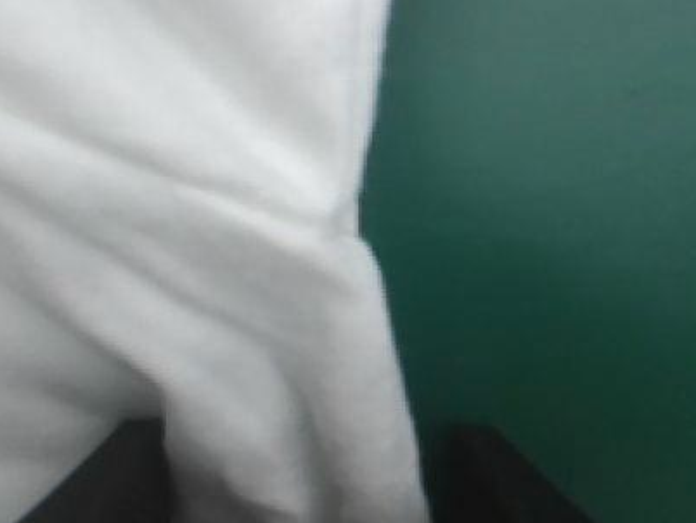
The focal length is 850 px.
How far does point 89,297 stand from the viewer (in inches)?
3.91

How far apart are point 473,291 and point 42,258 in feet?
0.17

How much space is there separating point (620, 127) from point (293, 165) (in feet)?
0.12

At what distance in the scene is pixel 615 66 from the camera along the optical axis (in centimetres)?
9.8

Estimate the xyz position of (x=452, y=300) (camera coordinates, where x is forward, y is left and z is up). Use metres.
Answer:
(0.108, -0.013, -0.005)

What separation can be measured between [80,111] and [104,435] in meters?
0.05

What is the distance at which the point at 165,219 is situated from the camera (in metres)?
0.09

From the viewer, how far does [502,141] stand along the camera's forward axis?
0.331 feet

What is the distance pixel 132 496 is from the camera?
9.9cm

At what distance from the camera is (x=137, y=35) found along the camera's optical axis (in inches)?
3.59

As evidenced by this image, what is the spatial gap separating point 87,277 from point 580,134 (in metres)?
0.06

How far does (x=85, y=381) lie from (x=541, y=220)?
0.197 ft

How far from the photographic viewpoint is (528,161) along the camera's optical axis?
0.10 metres

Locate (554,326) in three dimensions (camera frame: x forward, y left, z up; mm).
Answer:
(110, -26, -8)

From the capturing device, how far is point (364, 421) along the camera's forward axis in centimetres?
10.3

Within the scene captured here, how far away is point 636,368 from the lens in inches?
4.42

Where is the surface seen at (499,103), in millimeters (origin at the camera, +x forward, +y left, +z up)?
(99, -17, 18)

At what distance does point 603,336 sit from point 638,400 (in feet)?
0.04
